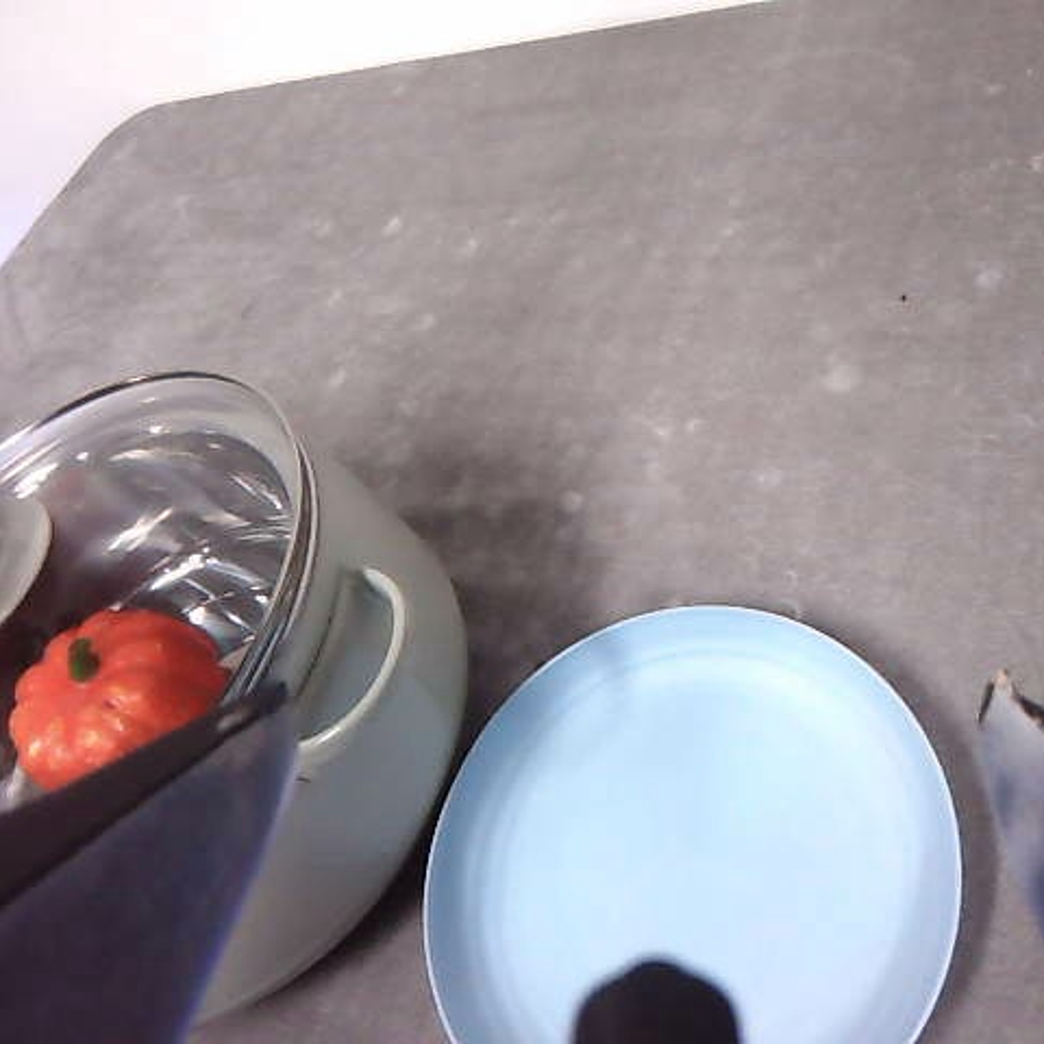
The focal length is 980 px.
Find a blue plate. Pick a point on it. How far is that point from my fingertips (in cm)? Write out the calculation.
Where the fingertips would meet: at (640, 708), depth ≈ 13.4 cm
Blue plate: at (723, 849), depth ≈ 9.3 cm
Ahead = object depth - fingertip depth = 9.3 - 13.4 = -4.1 cm
Right of the fingertips ≈ 0.8 cm
Down from the fingertips ≈ 0.5 cm
Distance = √(ahead² + right² + down²) = √((-4.1)² + 0.8² + 0.5²) = 4.2 cm
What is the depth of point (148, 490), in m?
0.45
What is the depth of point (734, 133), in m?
0.61
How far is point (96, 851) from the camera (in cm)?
7.2
